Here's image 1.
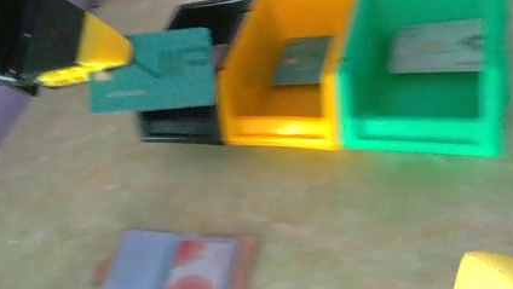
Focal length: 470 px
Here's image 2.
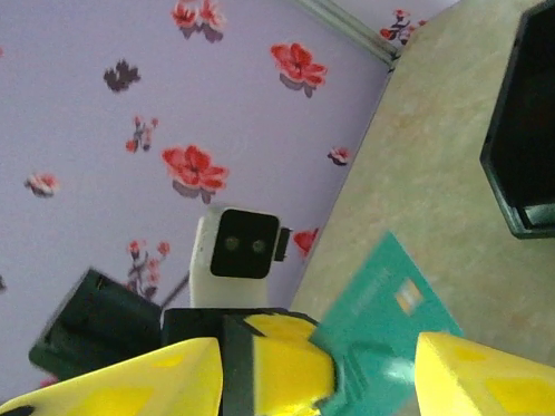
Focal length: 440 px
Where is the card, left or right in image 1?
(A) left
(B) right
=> (A)
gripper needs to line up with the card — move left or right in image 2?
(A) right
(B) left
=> (A)
